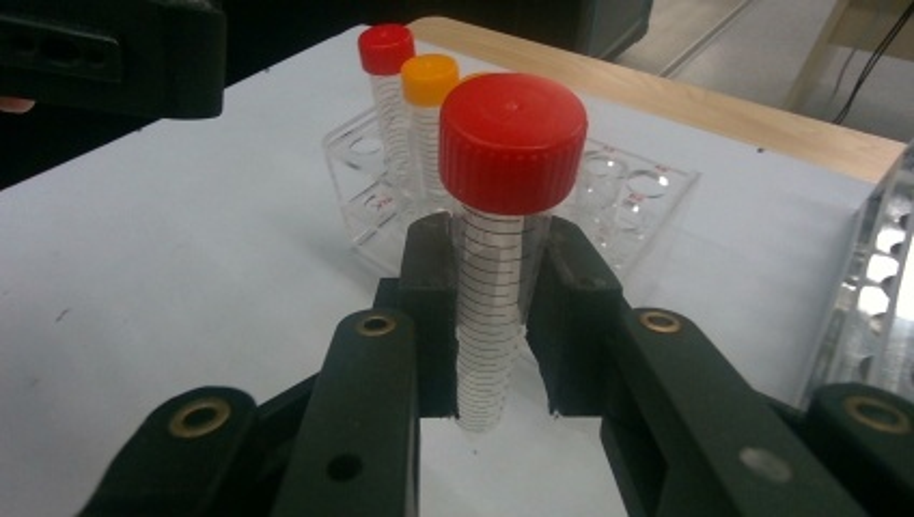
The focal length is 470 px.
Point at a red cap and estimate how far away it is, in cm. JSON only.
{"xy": [511, 115], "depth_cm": 6.0}
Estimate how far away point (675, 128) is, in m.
0.342
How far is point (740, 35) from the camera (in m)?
2.005
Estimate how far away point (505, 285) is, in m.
0.079
